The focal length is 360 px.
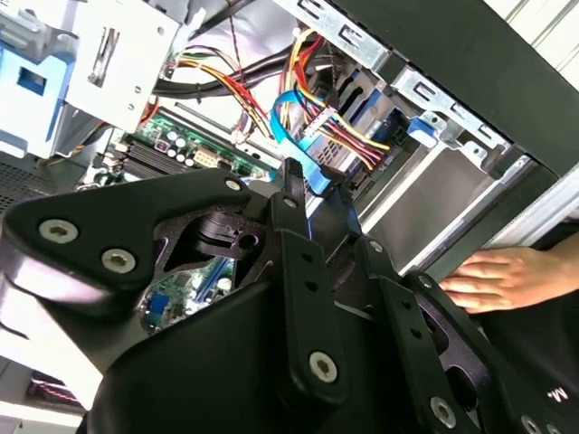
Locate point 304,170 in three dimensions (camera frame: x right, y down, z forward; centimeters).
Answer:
(0.7, -2.0, 16.3)

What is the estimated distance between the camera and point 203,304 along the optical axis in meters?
0.464

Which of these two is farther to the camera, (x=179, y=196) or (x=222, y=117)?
(x=222, y=117)

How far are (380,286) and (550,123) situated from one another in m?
0.159

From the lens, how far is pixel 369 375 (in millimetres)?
77

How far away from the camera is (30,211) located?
6.7 cm

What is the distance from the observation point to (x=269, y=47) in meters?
0.310

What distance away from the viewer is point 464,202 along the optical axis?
247 mm

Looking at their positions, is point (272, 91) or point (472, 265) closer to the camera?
point (272, 91)

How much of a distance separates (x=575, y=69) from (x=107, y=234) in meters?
0.448

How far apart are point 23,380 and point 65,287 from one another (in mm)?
350

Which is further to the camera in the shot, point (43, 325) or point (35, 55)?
point (35, 55)

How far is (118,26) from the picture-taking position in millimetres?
155

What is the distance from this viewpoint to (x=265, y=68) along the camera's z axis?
26.3cm

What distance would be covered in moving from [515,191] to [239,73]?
205 millimetres

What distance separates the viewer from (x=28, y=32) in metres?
0.154

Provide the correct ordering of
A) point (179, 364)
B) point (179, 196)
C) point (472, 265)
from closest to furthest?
point (179, 364)
point (179, 196)
point (472, 265)

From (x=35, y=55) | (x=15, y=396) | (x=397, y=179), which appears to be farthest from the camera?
(x=15, y=396)

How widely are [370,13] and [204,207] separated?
11.6 centimetres

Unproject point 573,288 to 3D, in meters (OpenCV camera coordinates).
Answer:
(0.364, 0.094, 0.452)

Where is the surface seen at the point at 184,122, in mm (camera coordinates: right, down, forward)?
(-98, -87, 337)

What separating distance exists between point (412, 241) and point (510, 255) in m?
0.254

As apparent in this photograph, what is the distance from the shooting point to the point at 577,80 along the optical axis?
35.6 centimetres
